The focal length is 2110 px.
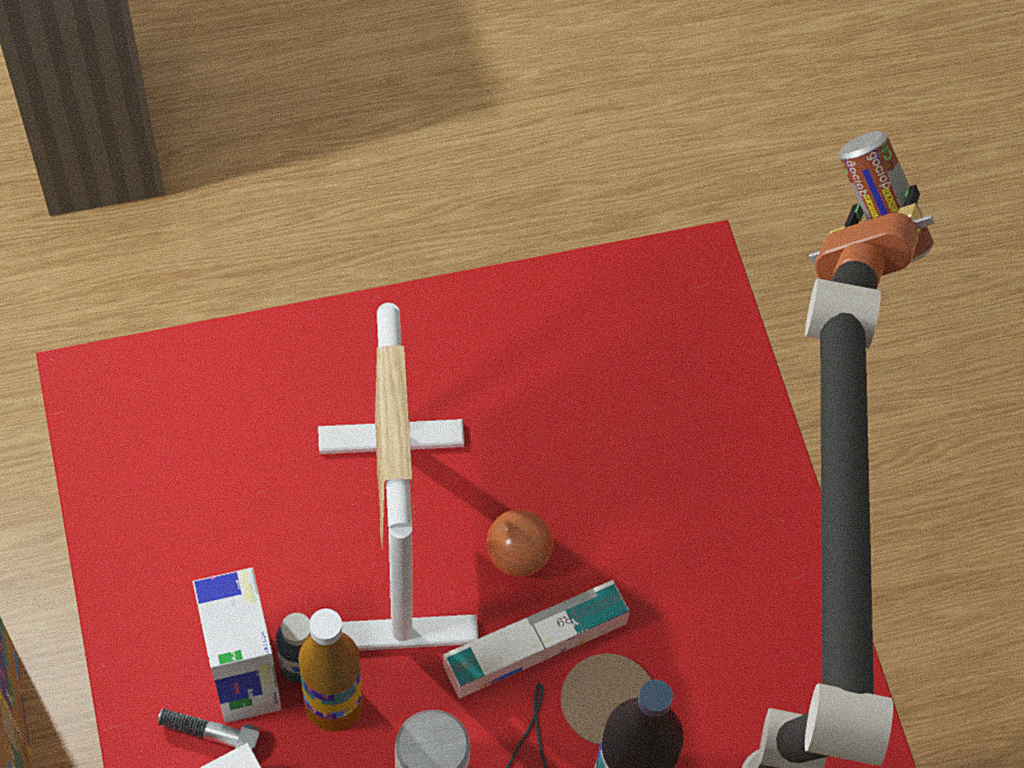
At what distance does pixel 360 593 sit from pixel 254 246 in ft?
4.316

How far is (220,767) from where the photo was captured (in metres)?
2.087

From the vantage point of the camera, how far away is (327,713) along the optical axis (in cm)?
213.8

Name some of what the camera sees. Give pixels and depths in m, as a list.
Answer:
- box [238, 645]: 2.050 m
- coaster [599, 692]: 2.216 m

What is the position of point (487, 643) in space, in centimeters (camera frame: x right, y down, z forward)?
(-2.6, 27.1, 220.1)

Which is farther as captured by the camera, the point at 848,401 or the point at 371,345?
the point at 371,345

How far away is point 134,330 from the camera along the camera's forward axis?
3387mm

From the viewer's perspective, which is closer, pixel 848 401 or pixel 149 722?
pixel 848 401

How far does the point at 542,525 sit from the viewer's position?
2.239m

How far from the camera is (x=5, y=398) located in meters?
3.322

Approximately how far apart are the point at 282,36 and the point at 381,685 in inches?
68.53

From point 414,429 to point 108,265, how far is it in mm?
1254

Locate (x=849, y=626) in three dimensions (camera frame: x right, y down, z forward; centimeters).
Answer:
(27.4, 19.7, 171.3)

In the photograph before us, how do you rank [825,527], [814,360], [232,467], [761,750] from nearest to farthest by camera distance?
[825,527] → [761,750] → [232,467] → [814,360]

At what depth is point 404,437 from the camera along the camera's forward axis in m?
2.019

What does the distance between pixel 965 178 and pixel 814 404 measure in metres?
0.524

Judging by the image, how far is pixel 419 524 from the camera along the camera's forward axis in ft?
7.551

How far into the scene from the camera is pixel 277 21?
12.081ft
